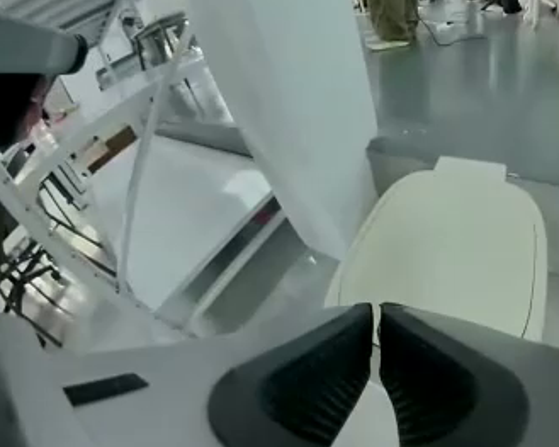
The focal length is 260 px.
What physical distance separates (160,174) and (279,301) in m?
0.92

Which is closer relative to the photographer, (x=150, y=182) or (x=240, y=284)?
(x=240, y=284)

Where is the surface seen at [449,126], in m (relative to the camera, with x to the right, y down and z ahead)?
(0.424, -0.245, 0.520)

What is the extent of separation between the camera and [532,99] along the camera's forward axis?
440mm

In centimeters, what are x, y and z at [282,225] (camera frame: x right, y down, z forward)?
(1.1, 0.6, 95.5)

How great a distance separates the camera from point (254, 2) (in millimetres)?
312

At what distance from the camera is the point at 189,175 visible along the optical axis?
45.93 inches

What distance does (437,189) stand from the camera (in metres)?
0.29

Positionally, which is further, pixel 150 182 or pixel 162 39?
pixel 162 39

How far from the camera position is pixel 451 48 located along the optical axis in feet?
3.02

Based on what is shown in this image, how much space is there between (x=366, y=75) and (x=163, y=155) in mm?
1319

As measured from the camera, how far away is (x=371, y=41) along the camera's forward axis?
4.210 ft

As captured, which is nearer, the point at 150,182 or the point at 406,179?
the point at 406,179

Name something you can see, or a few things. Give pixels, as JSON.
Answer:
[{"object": "lid", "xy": [456, 238]}]

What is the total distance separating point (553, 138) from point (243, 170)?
39.71 inches

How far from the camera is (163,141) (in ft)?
5.56

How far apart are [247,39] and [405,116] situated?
49.7cm

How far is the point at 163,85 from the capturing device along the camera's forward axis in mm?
497
